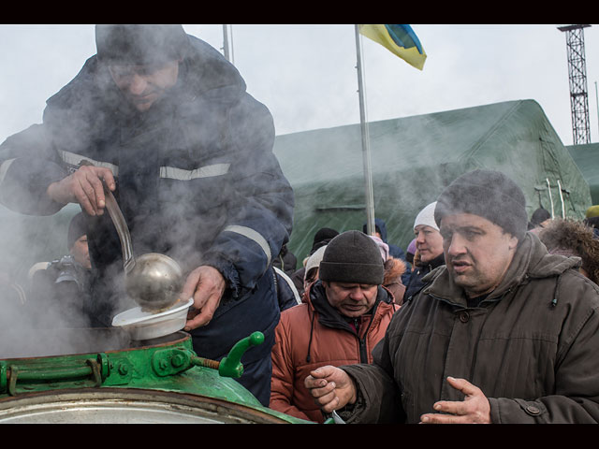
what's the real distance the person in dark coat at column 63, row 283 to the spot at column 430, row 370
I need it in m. 1.786
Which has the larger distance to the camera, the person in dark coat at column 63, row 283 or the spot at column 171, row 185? person in dark coat at column 63, row 283
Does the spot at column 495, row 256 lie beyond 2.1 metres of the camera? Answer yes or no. yes
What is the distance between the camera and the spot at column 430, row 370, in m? 3.920
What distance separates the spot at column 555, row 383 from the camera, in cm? 370.8
